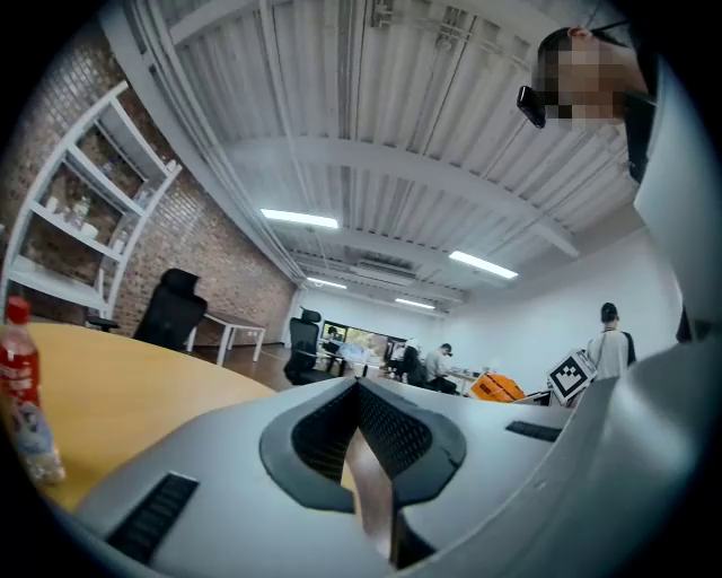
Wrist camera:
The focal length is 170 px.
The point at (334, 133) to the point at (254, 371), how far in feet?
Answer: 10.8
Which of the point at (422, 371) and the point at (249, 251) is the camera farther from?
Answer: point at (249, 251)
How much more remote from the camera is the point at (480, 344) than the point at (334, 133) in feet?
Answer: 6.5
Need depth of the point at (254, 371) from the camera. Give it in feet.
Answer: 7.3
